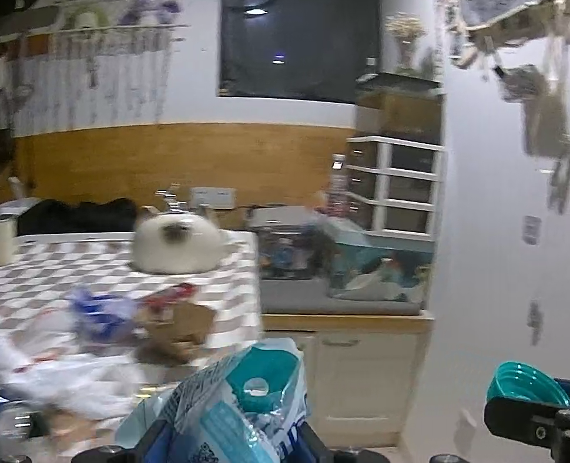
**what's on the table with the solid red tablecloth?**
the tablecloth isn't solid red, it's a grey and white check, and it has a rounded cream object, plastic wrappers and other clutter on it.

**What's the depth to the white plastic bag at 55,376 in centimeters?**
29.7 cm

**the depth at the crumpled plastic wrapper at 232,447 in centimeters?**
10.9 cm

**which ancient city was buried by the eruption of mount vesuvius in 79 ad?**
pompeii was buried by that eruption, along with nearby towns like herculaneum.

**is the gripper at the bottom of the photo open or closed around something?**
closed around a bag

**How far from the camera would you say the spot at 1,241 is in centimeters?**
80.4 cm

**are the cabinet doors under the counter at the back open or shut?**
the cabinet doors are shut.

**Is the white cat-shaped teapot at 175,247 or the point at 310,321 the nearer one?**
The white cat-shaped teapot at 175,247

